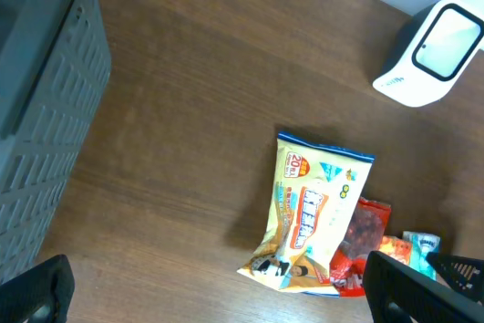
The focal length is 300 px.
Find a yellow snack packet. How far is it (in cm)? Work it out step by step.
Pixel: (322, 171)
Edge pixels: (286, 291), (324, 145)
Apparent span = √((324 - 286)² + (291 - 145)²) = 151 px
Physical span ≈ 21.1 cm
Depth = focal length × physical span / apparent span = 300 × 21.1 / 151 = 41.9 cm
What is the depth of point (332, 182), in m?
0.418
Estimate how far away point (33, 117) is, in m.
0.190
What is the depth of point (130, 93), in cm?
41.5
